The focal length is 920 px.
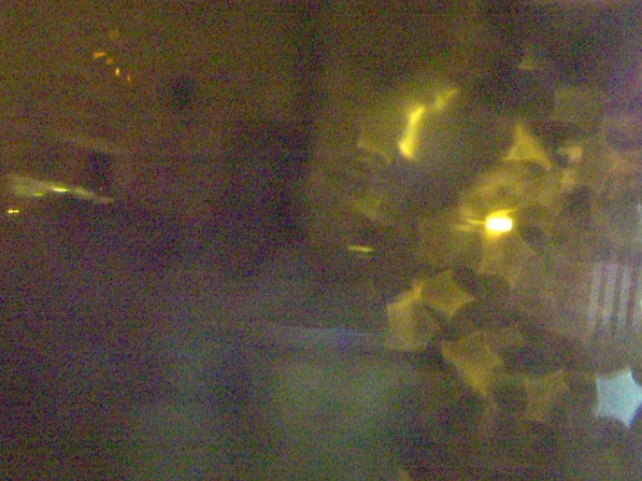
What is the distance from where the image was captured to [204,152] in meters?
14.4

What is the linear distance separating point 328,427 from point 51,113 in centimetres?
895

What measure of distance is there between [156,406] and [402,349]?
7.06ft

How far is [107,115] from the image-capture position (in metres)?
13.4

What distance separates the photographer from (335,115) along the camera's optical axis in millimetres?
15866

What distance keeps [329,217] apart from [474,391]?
12.4 ft

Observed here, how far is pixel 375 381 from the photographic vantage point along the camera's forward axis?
16.6 feet

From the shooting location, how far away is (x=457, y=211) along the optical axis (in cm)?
1910

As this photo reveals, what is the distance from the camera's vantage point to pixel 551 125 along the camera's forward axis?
24.5ft

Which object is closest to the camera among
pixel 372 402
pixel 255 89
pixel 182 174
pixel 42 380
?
pixel 42 380

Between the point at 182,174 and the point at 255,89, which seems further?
the point at 255,89

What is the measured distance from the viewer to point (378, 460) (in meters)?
5.09

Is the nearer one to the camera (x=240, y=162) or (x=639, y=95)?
(x=639, y=95)

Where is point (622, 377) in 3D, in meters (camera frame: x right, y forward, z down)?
(1.23, 3.61, 0.54)

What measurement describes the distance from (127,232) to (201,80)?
5.25 meters

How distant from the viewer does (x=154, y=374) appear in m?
3.25

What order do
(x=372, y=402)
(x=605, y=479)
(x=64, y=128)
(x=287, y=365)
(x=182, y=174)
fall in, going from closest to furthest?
(x=605, y=479)
(x=287, y=365)
(x=372, y=402)
(x=64, y=128)
(x=182, y=174)

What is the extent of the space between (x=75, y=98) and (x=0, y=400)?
10.2 m

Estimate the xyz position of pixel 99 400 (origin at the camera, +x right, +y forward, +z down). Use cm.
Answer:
(-73, 320, 52)

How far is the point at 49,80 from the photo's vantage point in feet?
41.5

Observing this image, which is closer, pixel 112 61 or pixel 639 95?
pixel 639 95

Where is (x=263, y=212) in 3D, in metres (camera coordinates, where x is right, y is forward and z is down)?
(-0.84, 14.84, -0.40)

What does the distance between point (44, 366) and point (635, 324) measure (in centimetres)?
225
